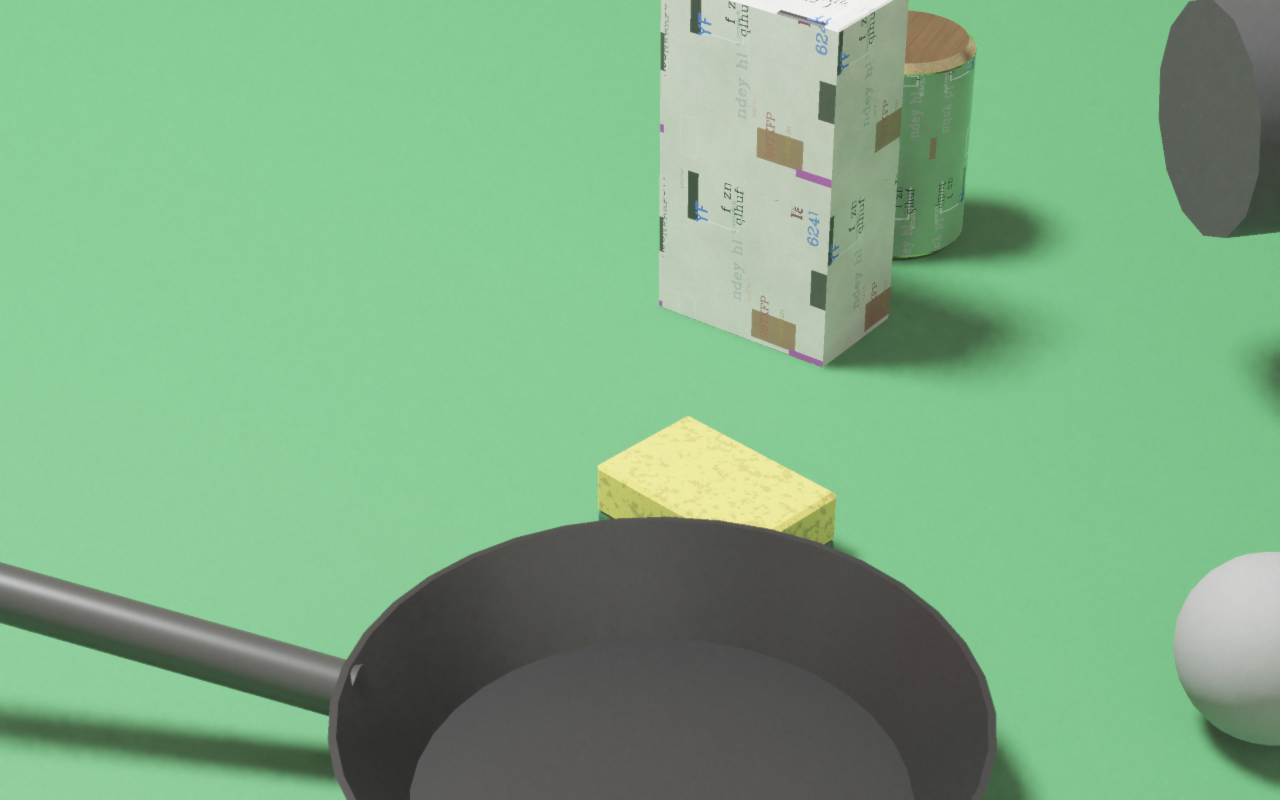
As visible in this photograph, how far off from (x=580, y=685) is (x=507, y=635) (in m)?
0.035

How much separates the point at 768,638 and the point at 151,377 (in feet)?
1.160

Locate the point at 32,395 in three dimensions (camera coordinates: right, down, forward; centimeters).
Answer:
(-28.4, -0.2, 114.5)

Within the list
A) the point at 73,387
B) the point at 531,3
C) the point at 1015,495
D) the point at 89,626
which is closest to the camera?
the point at 89,626

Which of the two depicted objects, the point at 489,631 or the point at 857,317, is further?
the point at 857,317

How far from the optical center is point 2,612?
0.907 metres

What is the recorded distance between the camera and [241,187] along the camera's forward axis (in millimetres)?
1324

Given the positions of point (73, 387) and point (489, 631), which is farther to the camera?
point (73, 387)

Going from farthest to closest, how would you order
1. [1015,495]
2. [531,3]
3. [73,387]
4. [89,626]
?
[531,3] → [73,387] → [1015,495] → [89,626]

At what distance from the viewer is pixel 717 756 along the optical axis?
3.024 feet

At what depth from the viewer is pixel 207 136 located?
1.377 meters

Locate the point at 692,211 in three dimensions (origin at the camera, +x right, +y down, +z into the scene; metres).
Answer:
(0.025, -0.090, 1.174)

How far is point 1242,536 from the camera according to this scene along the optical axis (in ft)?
3.446

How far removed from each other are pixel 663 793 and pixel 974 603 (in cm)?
17.8

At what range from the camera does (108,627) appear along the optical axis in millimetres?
903

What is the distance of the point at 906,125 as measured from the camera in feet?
3.973

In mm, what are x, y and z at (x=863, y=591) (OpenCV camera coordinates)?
(87, 75, 954)

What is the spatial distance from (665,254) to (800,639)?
0.944ft

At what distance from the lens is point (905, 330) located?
119.7cm

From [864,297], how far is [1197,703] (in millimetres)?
322

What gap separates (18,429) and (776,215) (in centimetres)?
36.3

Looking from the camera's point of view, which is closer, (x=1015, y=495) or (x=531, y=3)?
(x=1015, y=495)

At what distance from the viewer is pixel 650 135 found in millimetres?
1379
